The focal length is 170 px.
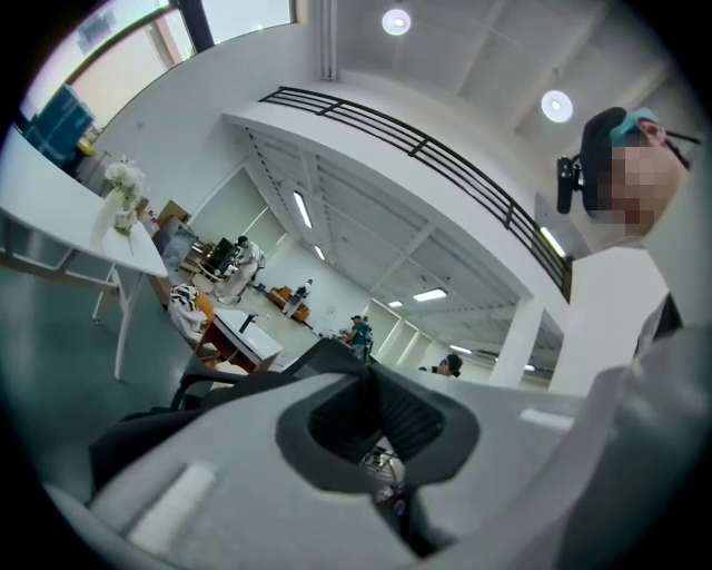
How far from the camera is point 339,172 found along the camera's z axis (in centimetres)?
217.0

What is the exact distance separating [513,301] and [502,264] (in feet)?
4.014

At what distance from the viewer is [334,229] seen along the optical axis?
410.1 cm

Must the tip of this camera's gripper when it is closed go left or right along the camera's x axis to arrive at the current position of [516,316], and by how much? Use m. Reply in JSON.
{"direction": "right", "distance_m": 1.764}

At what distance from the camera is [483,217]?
4.989 feet

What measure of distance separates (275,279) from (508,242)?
6.031m

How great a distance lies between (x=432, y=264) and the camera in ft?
9.254

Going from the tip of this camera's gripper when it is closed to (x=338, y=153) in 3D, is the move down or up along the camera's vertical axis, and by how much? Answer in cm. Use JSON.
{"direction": "up", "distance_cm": 145.8}

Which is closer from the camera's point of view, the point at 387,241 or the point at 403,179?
the point at 403,179

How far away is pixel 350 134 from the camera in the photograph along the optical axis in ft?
5.253

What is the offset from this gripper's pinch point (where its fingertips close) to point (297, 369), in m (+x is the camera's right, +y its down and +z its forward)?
(-0.298, 0.323, 0.557)

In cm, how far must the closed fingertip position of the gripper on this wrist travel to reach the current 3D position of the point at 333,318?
540.0

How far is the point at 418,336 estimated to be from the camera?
5405 mm

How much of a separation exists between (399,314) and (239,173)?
233.66 inches

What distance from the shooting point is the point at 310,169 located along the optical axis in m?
2.246

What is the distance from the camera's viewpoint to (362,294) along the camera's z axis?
559.4cm

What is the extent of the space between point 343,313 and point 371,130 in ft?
15.559

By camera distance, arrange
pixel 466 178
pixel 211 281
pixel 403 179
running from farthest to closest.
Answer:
pixel 211 281
pixel 466 178
pixel 403 179

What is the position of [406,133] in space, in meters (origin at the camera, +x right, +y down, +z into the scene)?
(0.600, -2.101, 1.840)

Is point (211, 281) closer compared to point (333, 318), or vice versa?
point (211, 281)

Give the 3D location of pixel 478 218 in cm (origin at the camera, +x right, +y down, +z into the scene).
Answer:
(121.5, -68.5, 150.6)

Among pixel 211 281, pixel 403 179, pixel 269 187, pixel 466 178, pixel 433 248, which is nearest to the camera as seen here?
pixel 403 179

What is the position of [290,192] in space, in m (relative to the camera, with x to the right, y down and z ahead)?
(-1.753, -2.222, 3.594)

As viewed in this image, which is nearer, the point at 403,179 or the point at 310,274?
the point at 403,179

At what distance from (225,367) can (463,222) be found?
223.3 cm

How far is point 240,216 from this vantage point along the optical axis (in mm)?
3732

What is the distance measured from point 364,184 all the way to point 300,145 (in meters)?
0.979
